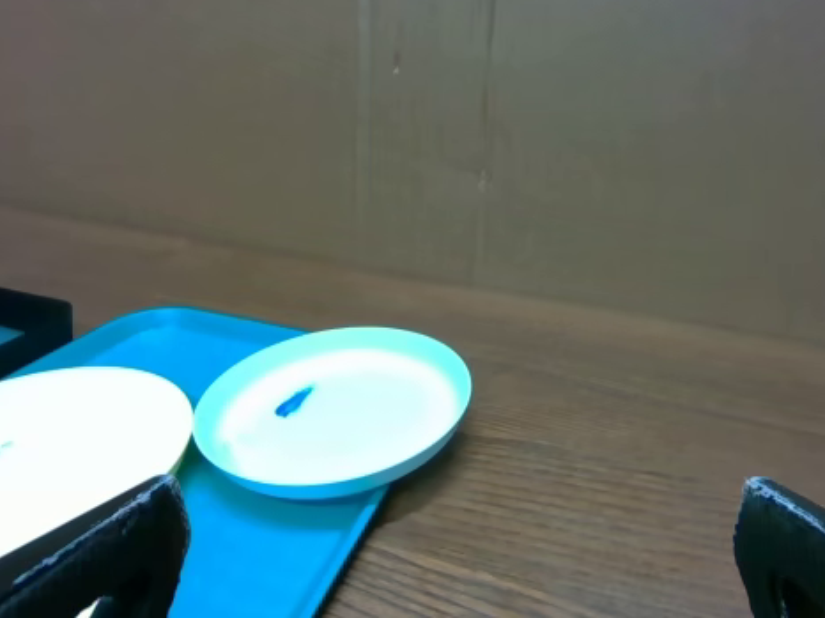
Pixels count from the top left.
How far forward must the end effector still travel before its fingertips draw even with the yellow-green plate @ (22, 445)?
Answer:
Around 221 millimeters
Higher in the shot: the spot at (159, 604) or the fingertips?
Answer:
The fingertips
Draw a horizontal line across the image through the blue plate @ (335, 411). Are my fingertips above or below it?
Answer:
Below
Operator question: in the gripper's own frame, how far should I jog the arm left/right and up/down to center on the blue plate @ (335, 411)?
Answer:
90 millimeters left, 175 millimeters down
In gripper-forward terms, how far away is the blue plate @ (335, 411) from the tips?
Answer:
Around 269 millimeters
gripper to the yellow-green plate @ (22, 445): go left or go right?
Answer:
Left
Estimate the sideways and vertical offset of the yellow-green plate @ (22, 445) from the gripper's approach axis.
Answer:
284 millimeters left, 169 millimeters down
